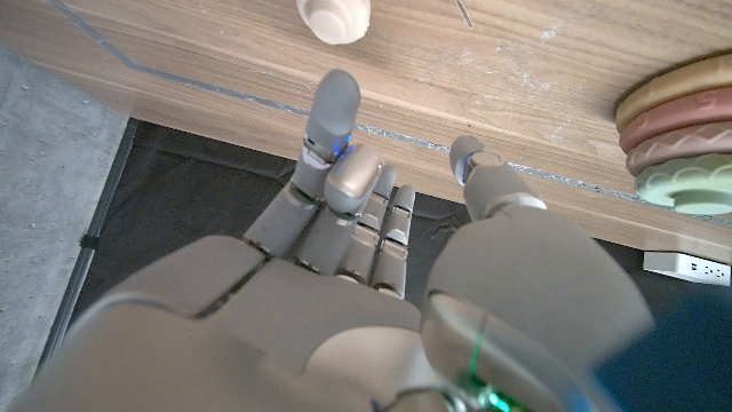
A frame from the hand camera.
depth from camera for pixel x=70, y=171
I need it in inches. approx. 19.4 inches
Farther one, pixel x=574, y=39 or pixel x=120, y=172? pixel x=120, y=172
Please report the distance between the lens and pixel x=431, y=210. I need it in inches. approx. 23.9 inches
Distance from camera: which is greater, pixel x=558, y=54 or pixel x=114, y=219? pixel x=114, y=219
